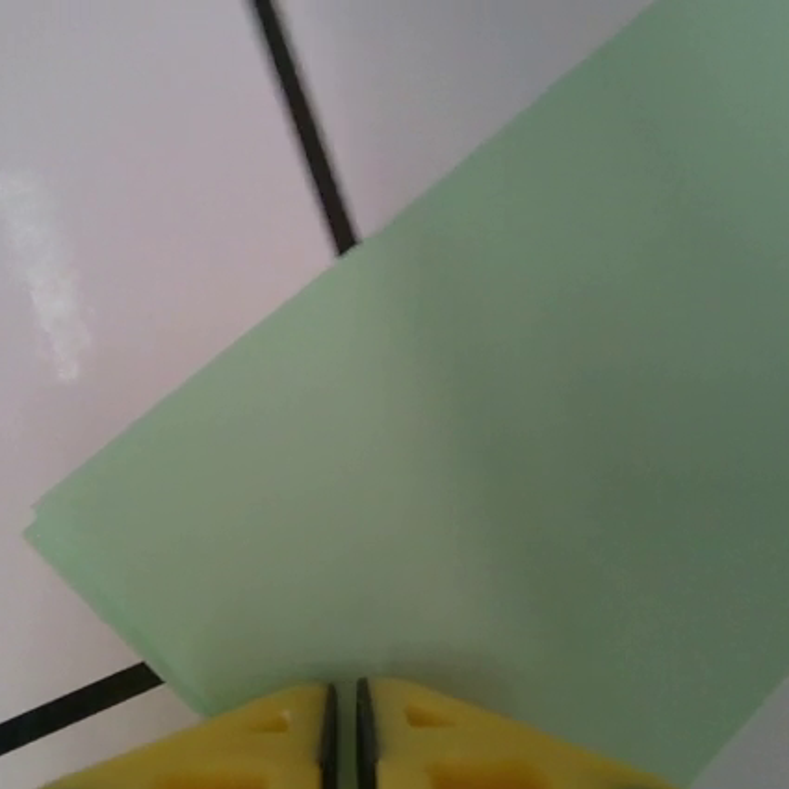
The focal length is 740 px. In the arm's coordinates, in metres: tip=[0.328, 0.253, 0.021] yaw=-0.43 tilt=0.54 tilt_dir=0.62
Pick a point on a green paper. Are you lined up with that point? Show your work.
Green paper: at (576, 453)
Going straight down, the gripper lands at: (330, 701)
Error right in the image ≈ 0.039 m
Error up in the image ≈ 0.033 m
Image right, in the arm's axes = (cos(yaw), sin(yaw)) = (cos(-0.43), sin(-0.43)) = (0.909, -0.417)
Image up, in the arm's axes = (-sin(yaw), cos(yaw)) = (0.417, 0.909)
Move = error right * image right + error up * image up = 0.039 * (0.909, -0.417) + 0.033 * (0.417, 0.909) = (0.049, 0.014) m
New position = tip + move = (0.328, 0.253) + (0.049, 0.014) = (0.377, 0.267) m
Length of the move = sqrt(0.049^2 + 0.014^2) = 0.051 m
Lined up (within 0.02 m)? 0.051 >= 0.02, so no
